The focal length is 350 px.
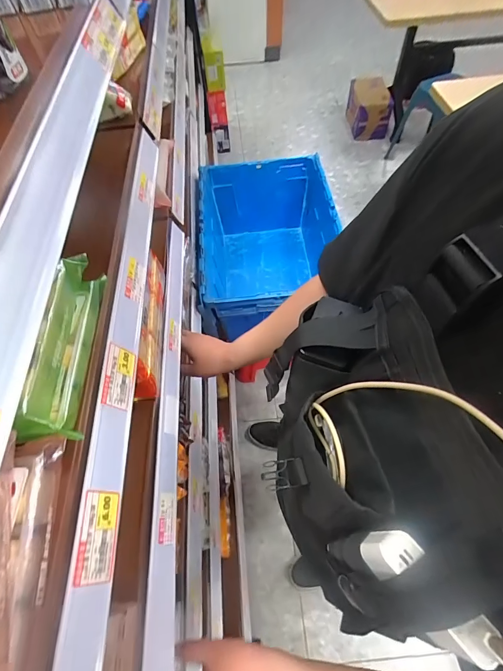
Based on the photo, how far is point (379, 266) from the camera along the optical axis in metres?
0.33

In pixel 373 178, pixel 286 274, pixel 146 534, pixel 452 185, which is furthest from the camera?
pixel 373 178

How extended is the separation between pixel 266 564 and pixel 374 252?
1313 millimetres

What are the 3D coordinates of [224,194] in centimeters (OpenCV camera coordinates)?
(-10.2, -53.7, 135.1)

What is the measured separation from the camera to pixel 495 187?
229 mm

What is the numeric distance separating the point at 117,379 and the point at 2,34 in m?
0.32

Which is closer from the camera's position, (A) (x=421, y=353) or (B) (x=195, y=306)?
(A) (x=421, y=353)

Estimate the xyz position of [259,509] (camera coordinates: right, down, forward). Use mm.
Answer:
(30, 688, 1398)

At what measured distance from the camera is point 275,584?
1.26 m

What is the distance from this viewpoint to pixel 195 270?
95.5 cm

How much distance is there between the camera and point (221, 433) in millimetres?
1299

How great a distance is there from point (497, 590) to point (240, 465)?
4.242 feet

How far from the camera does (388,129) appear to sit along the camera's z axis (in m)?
2.42

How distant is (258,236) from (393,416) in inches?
51.23

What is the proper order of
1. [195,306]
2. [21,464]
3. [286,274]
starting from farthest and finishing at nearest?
[286,274] → [195,306] → [21,464]

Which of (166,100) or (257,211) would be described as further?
(257,211)

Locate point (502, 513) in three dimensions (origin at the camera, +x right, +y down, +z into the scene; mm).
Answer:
(143, 101, 201)

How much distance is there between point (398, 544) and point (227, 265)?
1244mm

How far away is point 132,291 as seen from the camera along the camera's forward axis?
44.2 centimetres

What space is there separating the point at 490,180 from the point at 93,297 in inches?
14.27

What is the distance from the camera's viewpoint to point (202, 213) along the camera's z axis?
43.73 inches

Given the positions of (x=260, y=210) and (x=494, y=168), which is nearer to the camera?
(x=494, y=168)

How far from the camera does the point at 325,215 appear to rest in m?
1.13
